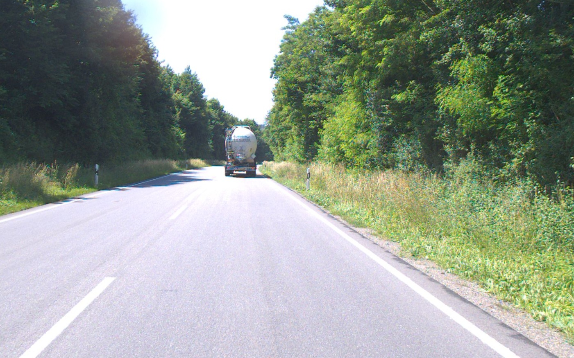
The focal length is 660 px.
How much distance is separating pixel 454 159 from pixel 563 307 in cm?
1593

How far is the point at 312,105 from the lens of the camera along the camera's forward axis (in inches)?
2151

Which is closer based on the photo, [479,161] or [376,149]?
[479,161]

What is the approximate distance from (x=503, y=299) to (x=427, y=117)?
684 inches

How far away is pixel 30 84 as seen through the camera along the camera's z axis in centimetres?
3584

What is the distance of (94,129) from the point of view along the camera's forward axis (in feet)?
144

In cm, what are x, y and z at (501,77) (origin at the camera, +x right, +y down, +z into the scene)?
(577, -262, 1803)

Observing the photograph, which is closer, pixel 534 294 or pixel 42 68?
pixel 534 294

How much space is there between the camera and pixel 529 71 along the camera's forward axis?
1556cm

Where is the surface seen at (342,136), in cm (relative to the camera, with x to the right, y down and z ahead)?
(333, -242, 4002)

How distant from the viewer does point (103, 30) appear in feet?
125

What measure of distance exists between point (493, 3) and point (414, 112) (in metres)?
9.36

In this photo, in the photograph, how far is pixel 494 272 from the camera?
30.4 ft

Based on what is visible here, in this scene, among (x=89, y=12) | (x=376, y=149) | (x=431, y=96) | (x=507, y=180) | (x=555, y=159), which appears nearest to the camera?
(x=555, y=159)

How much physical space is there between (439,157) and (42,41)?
2219 centimetres

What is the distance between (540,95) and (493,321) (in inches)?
464

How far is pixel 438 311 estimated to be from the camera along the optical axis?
6832 mm

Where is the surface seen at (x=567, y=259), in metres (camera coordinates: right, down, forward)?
(4.13, 1.13, 10.03)

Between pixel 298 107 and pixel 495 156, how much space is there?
4146 centimetres

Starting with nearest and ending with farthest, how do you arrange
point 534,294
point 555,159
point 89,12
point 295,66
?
point 534,294 → point 555,159 → point 89,12 → point 295,66

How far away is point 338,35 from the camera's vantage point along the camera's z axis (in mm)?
36036

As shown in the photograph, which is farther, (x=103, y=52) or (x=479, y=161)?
(x=103, y=52)

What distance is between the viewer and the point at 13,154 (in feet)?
103
